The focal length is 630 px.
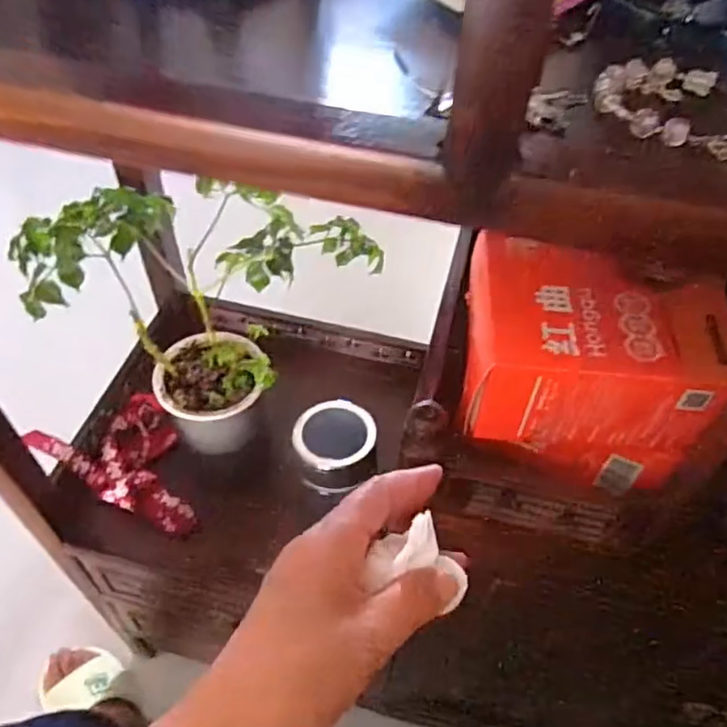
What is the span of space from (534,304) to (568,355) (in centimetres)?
3.9

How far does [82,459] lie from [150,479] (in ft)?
0.247

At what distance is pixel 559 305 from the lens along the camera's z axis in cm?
34.8

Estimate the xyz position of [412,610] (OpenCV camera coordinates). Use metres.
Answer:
(0.020, 0.098, 0.247)

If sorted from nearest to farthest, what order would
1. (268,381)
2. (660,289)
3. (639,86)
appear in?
1. (639,86)
2. (660,289)
3. (268,381)

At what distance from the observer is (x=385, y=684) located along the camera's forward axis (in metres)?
0.738

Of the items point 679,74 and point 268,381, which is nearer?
point 679,74

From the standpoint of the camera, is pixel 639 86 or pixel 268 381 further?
pixel 268 381

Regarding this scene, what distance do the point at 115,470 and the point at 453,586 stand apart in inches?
20.92

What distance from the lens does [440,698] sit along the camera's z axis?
29.36 inches

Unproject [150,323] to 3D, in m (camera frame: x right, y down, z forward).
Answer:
(-0.268, -0.050, 0.802)

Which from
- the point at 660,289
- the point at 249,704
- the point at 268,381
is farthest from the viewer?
the point at 268,381

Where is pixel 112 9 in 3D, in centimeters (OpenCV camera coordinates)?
(-14.6, -20.6, 38.0)

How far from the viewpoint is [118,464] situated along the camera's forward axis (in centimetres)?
69.8

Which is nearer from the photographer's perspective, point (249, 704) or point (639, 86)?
point (249, 704)

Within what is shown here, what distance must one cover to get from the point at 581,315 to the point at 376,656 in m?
0.209

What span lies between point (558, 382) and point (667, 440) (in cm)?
8.4

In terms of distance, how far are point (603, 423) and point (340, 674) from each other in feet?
0.668

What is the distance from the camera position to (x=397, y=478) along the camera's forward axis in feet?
0.928

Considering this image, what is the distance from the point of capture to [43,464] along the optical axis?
640 millimetres

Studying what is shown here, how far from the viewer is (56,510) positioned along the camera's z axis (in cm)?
65.6

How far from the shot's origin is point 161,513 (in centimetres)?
66.2

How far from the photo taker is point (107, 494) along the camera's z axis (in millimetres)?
666
